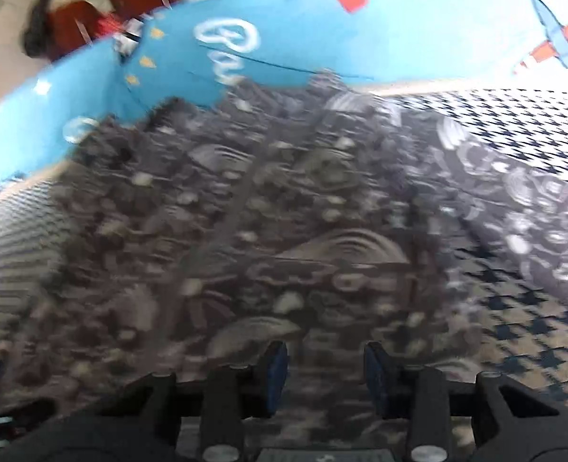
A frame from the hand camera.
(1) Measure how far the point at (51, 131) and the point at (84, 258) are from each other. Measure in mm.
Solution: 398 mm
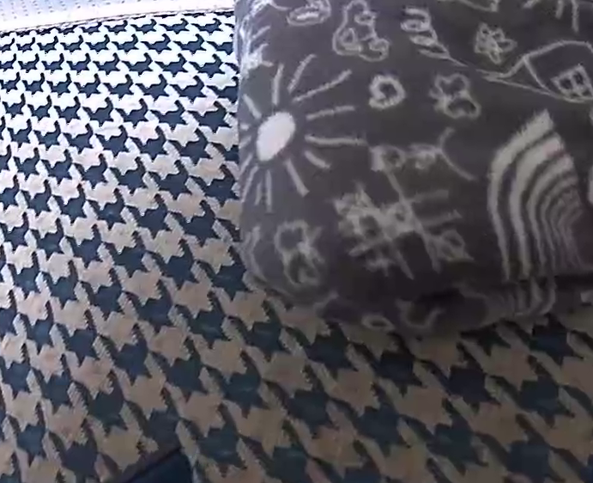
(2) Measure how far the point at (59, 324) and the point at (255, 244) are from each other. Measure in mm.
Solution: 107 mm
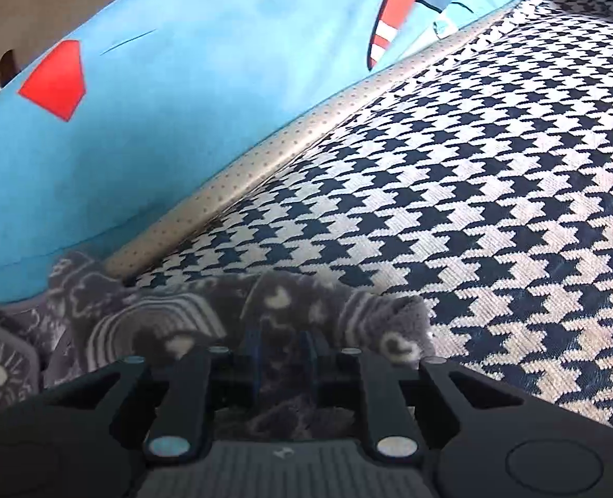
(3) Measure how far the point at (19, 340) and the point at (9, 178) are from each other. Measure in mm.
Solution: 122 mm
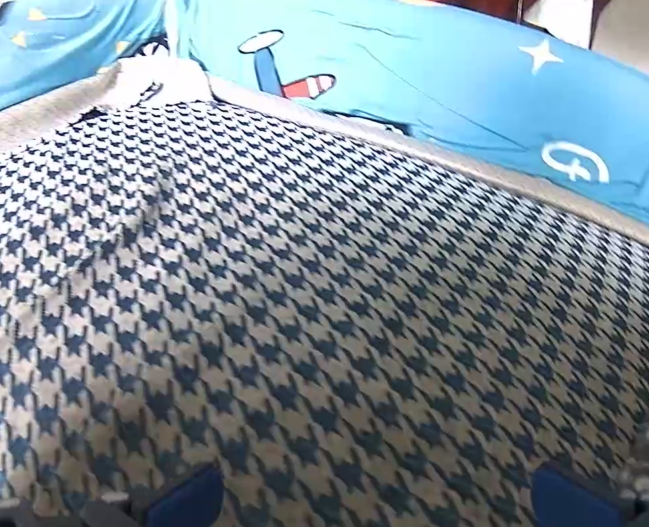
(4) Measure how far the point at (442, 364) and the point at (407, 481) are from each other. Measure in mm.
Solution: 86 mm
